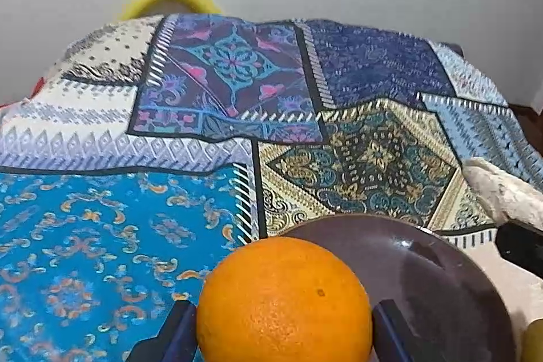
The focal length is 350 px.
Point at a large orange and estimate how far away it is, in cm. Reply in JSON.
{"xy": [284, 313], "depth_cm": 9.8}
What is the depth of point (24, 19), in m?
0.774
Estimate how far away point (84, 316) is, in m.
0.181
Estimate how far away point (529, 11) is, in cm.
120.4
